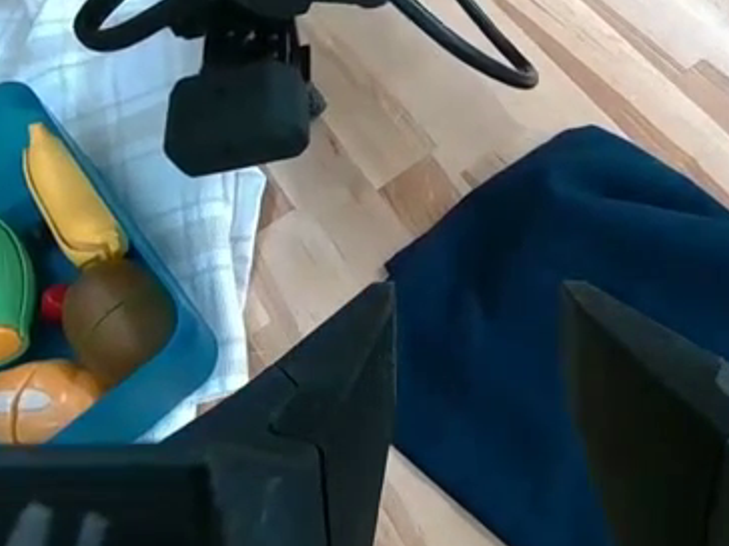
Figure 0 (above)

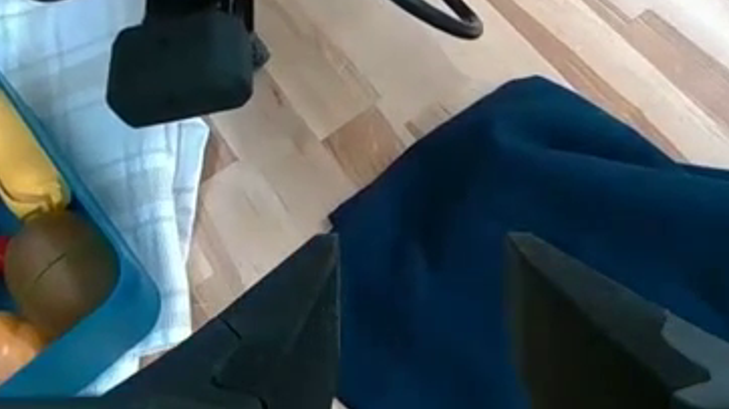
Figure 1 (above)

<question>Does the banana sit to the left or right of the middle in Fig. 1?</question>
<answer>Left.</answer>
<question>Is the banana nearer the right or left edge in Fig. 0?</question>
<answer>Left.</answer>
